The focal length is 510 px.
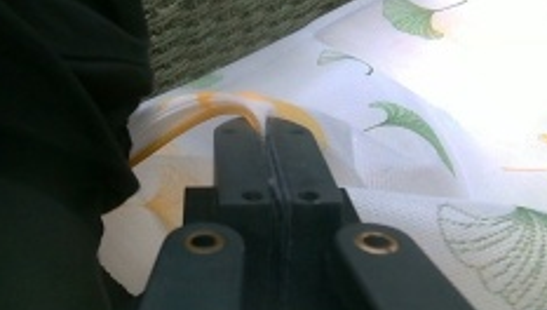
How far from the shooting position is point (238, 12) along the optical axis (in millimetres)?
322

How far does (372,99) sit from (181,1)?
0.129 metres

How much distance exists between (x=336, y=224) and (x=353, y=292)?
1.6cm

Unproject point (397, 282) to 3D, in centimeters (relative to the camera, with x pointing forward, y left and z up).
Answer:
(6.5, -1.5, -1.6)

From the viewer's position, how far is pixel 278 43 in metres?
0.359

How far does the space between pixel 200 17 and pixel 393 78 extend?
12.6cm

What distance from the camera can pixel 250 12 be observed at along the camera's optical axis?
328 mm

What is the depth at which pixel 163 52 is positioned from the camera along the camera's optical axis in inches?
11.74

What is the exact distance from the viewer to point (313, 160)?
3.67 inches

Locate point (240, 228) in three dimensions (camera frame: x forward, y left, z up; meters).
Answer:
(0.081, 0.005, -0.012)

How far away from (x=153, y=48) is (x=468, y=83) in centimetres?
19.0

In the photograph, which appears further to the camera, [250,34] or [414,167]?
[250,34]

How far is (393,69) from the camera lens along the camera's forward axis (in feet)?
1.101

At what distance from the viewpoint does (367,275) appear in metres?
0.067

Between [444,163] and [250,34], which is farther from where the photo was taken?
[250,34]

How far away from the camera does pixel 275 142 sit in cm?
10.1

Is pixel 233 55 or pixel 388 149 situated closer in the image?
pixel 388 149
